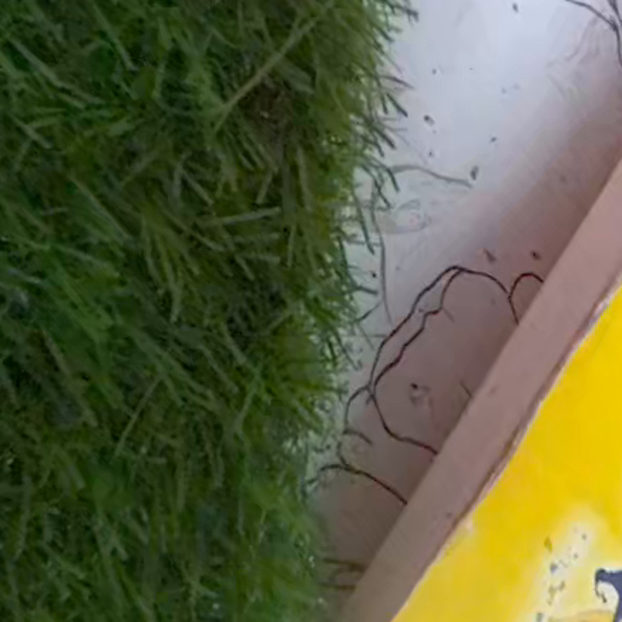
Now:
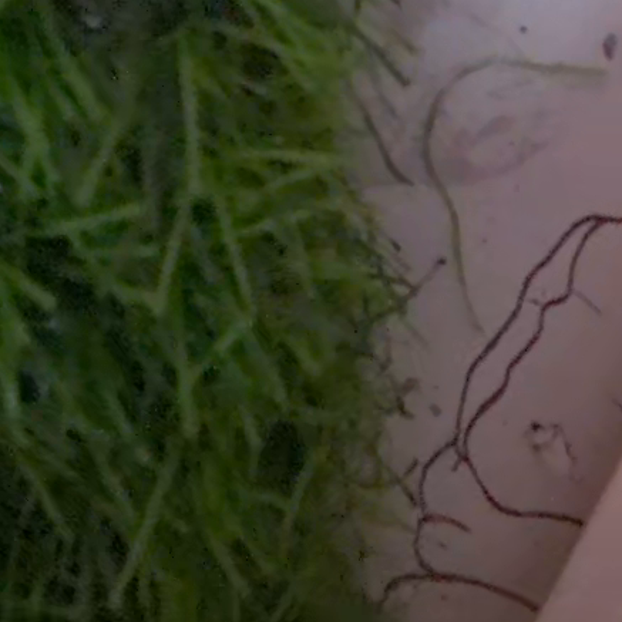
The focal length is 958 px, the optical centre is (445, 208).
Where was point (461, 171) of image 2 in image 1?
[390, 226]
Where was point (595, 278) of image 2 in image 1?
[454, 302]
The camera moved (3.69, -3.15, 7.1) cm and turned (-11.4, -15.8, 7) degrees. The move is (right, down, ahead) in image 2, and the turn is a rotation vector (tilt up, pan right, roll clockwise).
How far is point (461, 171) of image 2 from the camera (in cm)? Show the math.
Same point in image 1: (390, 226)
Lens distortion: small
Corrected for the turn = (390, 226) rotated by (11.4, 15.8, -7) degrees = (650, 21)
Disparity in x = 650 - 461 = 189 px
Pixels from centre = 650 - 445 = 205 px
Depth = (focal length × move right - pixels from centre × move ahead) / disparity = (958 × 3.69 - 205 × 7.1) / 189 = (3535.02 - 1455.5) / 189 = 2079.52 / 189 = 11.0 cm
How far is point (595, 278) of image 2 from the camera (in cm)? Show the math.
Same point in image 1: (454, 302)
Lens distortion: small
Corrected for the turn = (454, 302) rotated by (11.4, 15.8, -7) degrees = (726, 91)
Disparity in y = 91 - 278 = -187 px
Pixels from centre = 91 - 208 = -117 px
Depth = (focal length × move down - pixels from centre × move ahead) / disparity = (958 × (-3.15) - (-117) × 7.1) / (-187) = (-3017.7 - (-830.7)) / (-187) = -2187 / (-187) = 11.7 cm
